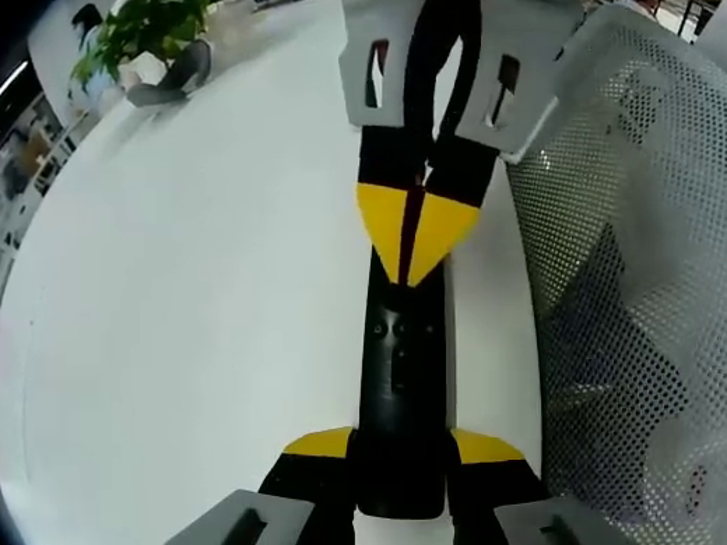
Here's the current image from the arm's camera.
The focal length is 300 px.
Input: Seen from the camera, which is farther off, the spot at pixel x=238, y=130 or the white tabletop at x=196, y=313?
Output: spot at pixel x=238, y=130
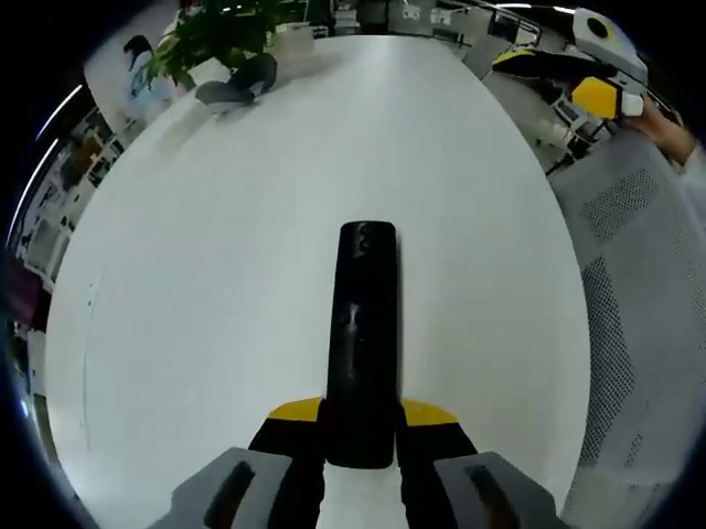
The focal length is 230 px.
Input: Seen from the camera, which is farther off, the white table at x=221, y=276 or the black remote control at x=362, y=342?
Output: white table
